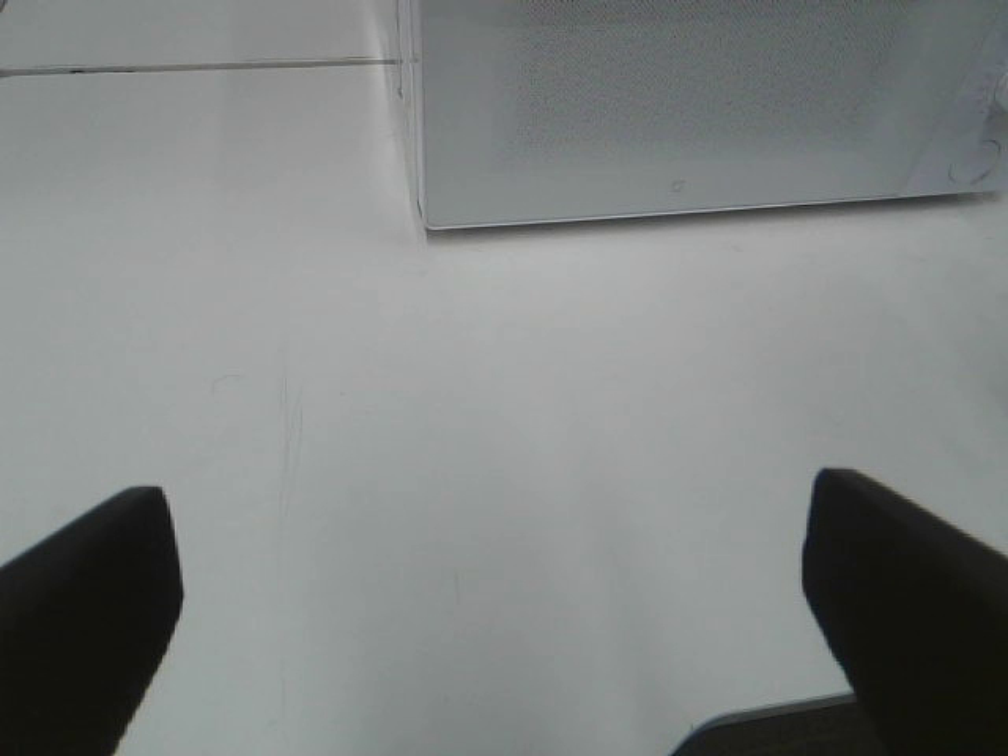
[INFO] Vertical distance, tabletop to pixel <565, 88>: 116 millimetres
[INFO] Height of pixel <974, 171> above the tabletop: 30 millimetres
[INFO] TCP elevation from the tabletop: 242 millimetres
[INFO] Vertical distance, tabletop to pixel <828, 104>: 93 millimetres
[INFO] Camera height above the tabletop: 354 millimetres
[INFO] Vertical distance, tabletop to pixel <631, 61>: 130 millimetres
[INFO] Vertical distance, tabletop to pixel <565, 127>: 89 millimetres
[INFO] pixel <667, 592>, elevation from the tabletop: 0 millimetres
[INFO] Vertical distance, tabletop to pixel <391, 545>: 0 millimetres
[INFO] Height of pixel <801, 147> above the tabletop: 61 millimetres
